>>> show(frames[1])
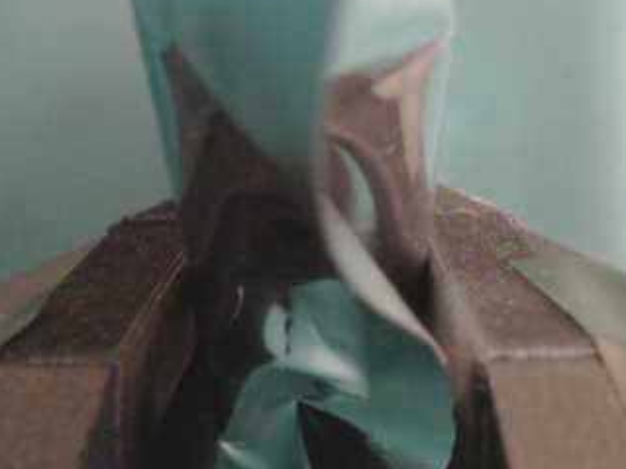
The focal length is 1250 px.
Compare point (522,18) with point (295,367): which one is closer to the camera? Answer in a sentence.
Comparing point (522,18) and point (295,367), the smaller distance from the camera belongs to point (295,367).
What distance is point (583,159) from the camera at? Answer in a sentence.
The distance between the lens and point (583,159) is 17.0 centimeters.
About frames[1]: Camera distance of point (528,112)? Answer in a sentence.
From the lens, point (528,112) is about 17.2 centimeters away.
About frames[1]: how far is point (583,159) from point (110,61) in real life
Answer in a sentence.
Point (110,61) and point (583,159) are 6.6 centimeters apart.
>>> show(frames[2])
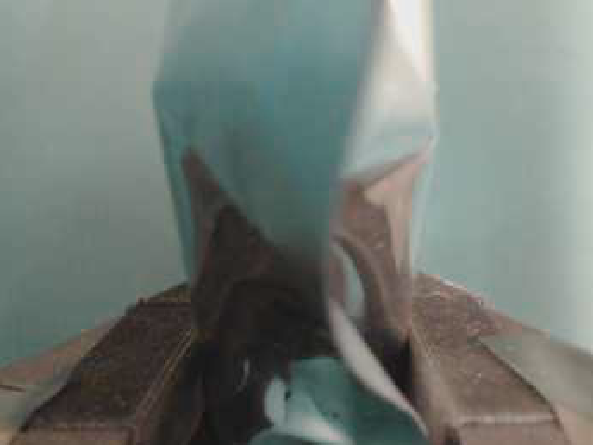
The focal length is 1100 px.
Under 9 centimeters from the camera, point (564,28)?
Nope.
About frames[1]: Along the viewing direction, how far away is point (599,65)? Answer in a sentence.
Seen from the camera, point (599,65) lies at a depth of 17.6 centimeters.
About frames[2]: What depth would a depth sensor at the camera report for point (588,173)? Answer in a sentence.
The estimated depth of point (588,173) from the camera is 17.8 centimeters.
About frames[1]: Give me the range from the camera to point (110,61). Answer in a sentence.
From the lens, point (110,61) is about 16.8 centimeters away.
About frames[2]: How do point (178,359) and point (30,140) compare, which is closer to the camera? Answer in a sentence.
Of point (30,140) and point (178,359), the one nearer the lens is point (178,359).
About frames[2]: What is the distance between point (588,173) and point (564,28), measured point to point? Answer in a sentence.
The actual distance between point (588,173) and point (564,28) is close to 3.1 centimeters.
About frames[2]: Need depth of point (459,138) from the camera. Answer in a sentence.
The camera is separated from point (459,138) by 17.8 centimeters.
